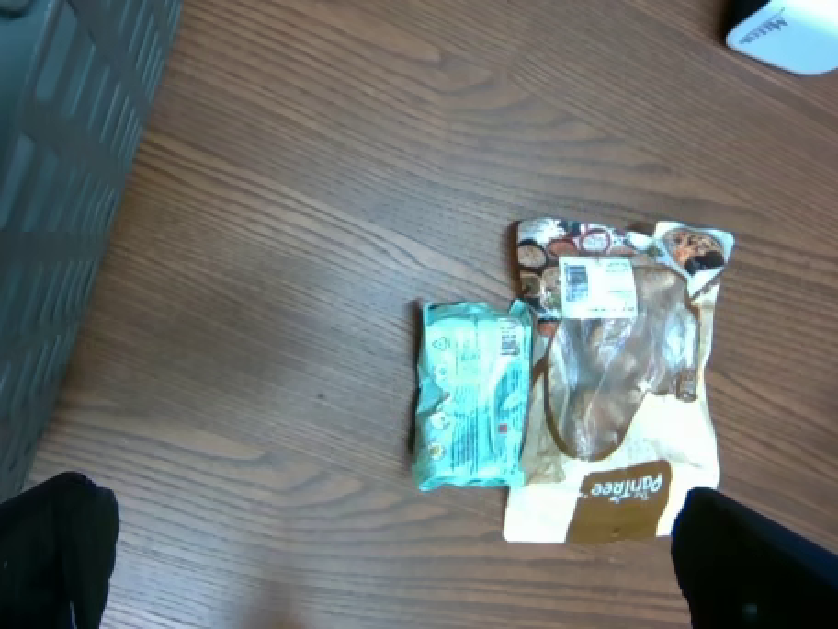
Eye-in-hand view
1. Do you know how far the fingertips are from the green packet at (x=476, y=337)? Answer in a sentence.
The Euclidean distance from the gripper fingertips to the green packet at (x=476, y=337) is 29.1 cm.
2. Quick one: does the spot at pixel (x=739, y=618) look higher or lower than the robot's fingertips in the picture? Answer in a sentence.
The spot at pixel (x=739, y=618) is lower in the picture.
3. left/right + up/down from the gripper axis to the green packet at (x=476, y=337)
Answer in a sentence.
To line the gripper up with the green packet at (x=476, y=337) in its own frame, it should move 5.4 cm to the right and 11.7 cm down.
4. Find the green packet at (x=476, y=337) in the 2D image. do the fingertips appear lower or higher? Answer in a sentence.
In the 2D image, the fingertips appear lower than the green packet at (x=476, y=337).
